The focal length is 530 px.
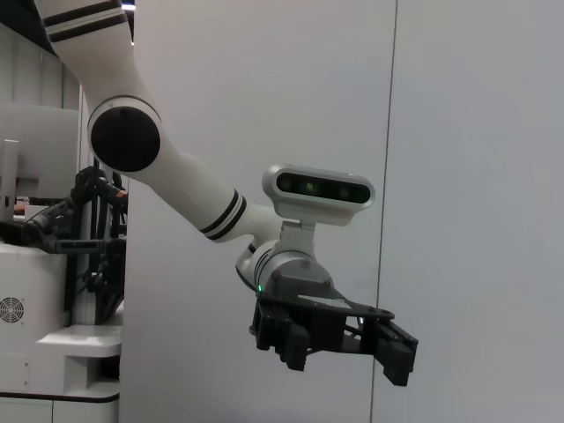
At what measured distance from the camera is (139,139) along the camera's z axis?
0.539 metres

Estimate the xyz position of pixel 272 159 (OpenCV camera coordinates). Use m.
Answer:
(-0.026, -0.092, 0.925)

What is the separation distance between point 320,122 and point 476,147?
0.890 ft

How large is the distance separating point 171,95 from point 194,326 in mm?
405

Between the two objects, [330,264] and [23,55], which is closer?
[330,264]

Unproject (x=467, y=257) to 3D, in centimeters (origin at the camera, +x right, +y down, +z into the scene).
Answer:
(30.9, 7.8, 92.5)

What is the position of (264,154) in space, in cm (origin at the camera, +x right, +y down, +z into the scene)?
(-4.0, -10.1, 92.5)

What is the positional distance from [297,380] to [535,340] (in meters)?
0.416

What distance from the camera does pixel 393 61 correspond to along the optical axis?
3.013ft

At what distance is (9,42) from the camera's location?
3161 mm

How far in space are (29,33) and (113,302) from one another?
2.808m

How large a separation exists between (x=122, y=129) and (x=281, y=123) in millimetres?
426

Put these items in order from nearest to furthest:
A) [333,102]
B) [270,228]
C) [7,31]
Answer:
[270,228], [333,102], [7,31]

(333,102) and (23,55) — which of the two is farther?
(23,55)

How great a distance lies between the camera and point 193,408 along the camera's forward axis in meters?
0.940

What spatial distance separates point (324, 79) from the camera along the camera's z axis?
0.919 meters

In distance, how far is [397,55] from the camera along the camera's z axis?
91.8 centimetres

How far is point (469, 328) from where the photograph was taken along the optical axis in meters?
0.926

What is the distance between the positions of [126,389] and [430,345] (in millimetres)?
535

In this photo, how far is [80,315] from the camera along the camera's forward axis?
1.072m

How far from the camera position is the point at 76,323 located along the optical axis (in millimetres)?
1073

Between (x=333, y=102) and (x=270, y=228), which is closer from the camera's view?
(x=270, y=228)

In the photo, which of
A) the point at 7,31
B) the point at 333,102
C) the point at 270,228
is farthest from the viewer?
the point at 7,31
